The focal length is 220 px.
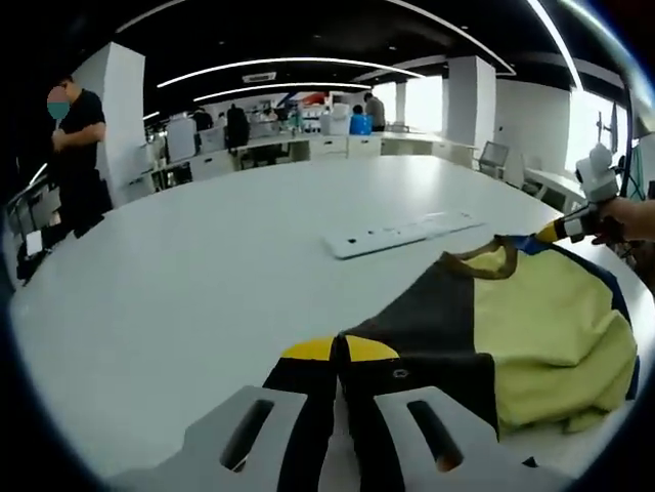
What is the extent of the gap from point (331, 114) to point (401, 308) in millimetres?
2267

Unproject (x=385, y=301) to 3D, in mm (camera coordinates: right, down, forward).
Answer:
(45, 53, 193)

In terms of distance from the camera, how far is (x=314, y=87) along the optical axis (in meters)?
5.07

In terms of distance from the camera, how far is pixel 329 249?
271mm

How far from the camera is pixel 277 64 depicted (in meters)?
3.67

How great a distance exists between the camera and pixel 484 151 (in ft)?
8.20

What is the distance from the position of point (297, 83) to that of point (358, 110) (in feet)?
8.62

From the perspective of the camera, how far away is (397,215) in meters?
0.35

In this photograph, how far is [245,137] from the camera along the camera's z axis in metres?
1.73

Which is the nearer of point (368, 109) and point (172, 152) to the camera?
point (172, 152)

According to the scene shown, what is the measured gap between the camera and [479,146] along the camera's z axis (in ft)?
10.14

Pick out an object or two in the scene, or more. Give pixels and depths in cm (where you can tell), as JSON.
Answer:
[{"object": "garment", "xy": [543, 328]}, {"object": "white table", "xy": [184, 268], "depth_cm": 24.0}]

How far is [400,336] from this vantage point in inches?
5.79

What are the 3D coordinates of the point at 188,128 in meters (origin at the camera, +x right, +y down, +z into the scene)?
(-1.359, -1.059, 1.436)

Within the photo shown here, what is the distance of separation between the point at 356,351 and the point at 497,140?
5.19 m

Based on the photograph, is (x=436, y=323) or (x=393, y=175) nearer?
(x=436, y=323)

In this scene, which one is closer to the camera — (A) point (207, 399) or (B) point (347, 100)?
(A) point (207, 399)

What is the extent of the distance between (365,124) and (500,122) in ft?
11.38
